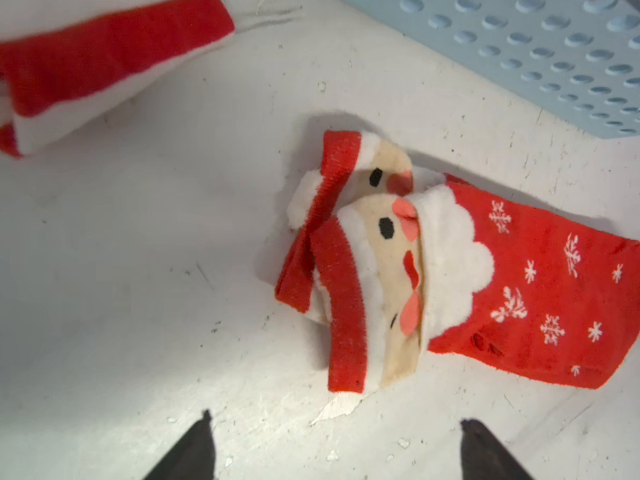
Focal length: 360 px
Q: The Santa sock at 540,292: nearer than 60 mm to the end effector's fingertips?
A: no
Q: Measure the sideways offset of the pale blue perforated plastic basket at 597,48 from the jaws. Roughly is fine.
A: right 98 mm
Q: Camera frame question: should the TCP go up or down to point at the pale blue perforated plastic basket?
A: up
Q: how far forward must the claw go to be level with the pale blue perforated plastic basket
Roughly is fine.
A: 92 mm
